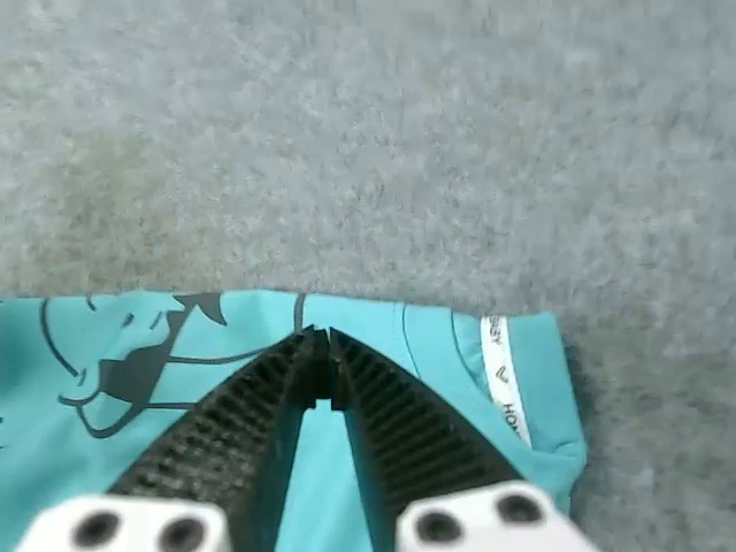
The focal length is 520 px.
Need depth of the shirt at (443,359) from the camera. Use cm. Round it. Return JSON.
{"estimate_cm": 21}
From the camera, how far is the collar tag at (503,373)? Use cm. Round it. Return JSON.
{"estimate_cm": 21}
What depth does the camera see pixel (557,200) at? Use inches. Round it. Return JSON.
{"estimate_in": 9}
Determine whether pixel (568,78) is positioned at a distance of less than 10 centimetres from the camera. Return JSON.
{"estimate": false}
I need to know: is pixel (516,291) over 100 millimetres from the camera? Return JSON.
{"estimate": true}
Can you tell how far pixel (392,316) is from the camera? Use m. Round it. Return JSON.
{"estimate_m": 0.23}
